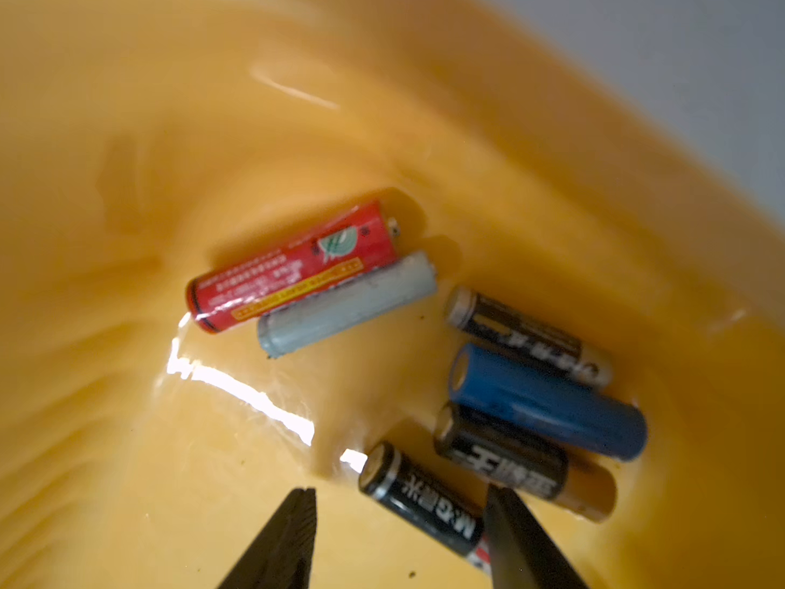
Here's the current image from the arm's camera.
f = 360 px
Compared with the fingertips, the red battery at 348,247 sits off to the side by 1.1 centimetres left.
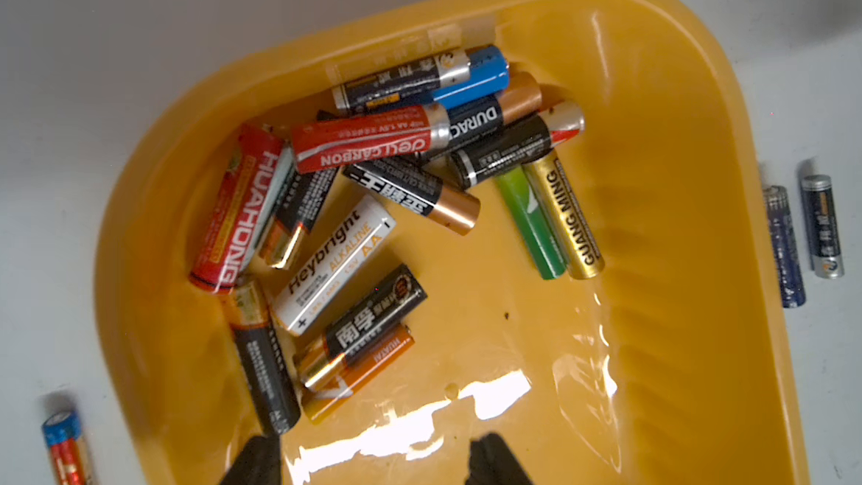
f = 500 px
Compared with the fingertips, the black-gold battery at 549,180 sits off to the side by 6.0 centimetres right.
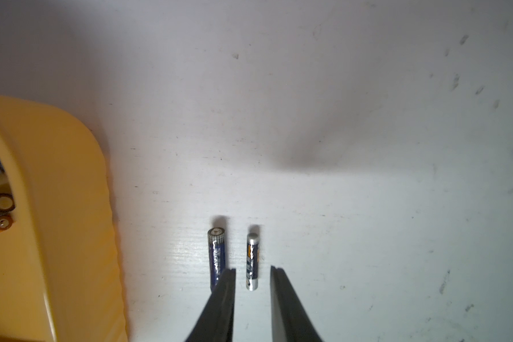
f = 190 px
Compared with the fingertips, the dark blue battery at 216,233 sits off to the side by 2.5 centimetres left.
